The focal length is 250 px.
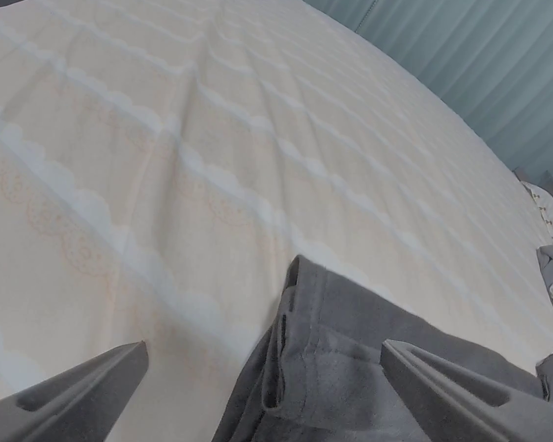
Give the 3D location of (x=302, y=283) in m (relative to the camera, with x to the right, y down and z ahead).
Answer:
(0.014, 0.034, 0.135)

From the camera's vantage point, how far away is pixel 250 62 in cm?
27.9

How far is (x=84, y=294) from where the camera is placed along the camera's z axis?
3.61 inches

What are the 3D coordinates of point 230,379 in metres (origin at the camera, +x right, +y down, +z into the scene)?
(-0.020, 0.072, 0.103)

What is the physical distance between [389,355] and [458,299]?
0.19m

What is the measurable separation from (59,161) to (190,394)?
14.2 cm

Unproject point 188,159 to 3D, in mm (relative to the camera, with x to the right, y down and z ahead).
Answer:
(-57, -41, 158)

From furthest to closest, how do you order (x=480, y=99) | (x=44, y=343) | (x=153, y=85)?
(x=480, y=99), (x=153, y=85), (x=44, y=343)

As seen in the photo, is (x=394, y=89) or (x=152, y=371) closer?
(x=152, y=371)

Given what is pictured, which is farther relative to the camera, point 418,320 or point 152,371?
point 418,320

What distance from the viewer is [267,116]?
0.22 meters

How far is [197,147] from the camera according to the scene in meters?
0.17

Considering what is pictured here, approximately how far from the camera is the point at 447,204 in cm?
31.5

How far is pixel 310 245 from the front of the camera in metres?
0.17

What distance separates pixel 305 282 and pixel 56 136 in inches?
6.88

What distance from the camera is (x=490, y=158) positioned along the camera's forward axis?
2.735 ft

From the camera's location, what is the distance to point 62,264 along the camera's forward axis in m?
0.09

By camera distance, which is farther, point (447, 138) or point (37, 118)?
point (447, 138)

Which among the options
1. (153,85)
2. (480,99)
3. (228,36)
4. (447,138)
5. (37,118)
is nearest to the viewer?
(37,118)

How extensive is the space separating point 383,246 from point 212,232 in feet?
0.46

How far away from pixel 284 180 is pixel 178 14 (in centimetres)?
33.4

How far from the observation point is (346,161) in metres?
0.25

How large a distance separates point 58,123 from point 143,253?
4.40 inches
